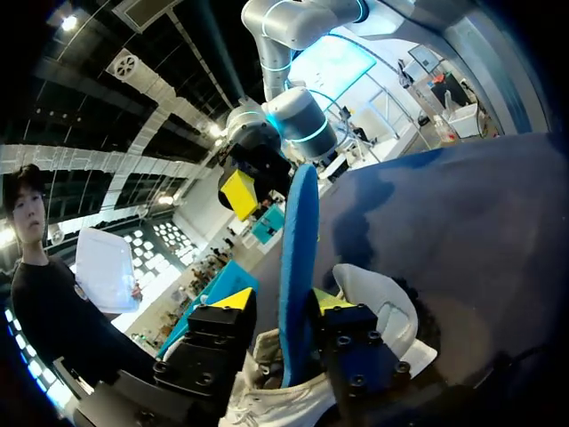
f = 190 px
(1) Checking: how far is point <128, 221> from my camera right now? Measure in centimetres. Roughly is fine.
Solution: 651
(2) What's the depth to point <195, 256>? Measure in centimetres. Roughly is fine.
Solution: 787
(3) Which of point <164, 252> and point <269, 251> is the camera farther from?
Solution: point <164, 252>
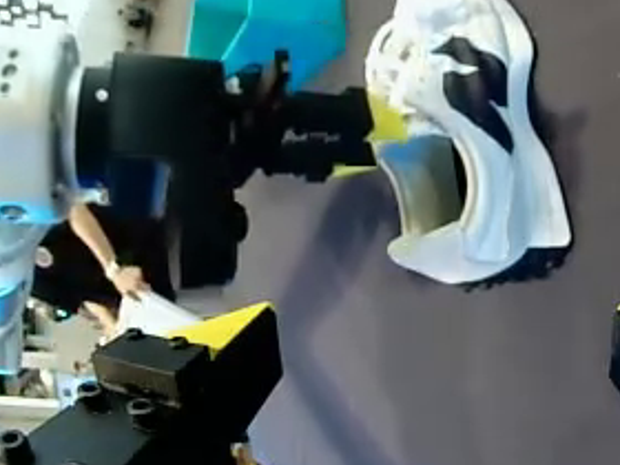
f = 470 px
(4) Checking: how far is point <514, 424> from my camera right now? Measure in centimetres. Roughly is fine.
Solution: 34
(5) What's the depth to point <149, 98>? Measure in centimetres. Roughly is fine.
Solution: 21
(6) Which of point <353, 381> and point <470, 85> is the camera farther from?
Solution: point <353, 381>
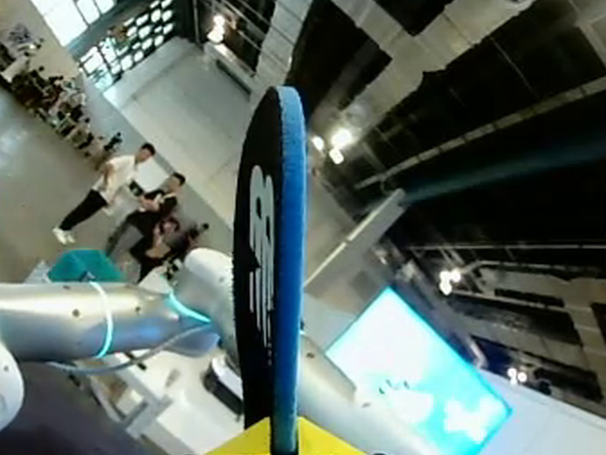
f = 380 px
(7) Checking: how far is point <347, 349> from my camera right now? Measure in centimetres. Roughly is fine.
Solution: 189
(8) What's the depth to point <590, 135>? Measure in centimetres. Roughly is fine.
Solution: 356
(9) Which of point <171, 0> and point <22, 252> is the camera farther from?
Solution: point <171, 0>
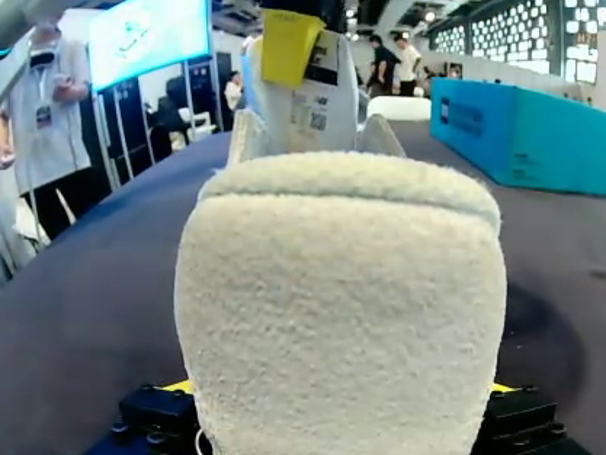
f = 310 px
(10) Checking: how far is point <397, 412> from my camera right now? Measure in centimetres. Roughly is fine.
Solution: 5
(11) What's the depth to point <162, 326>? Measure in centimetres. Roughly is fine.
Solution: 18
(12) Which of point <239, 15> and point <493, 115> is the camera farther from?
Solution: point <239, 15>
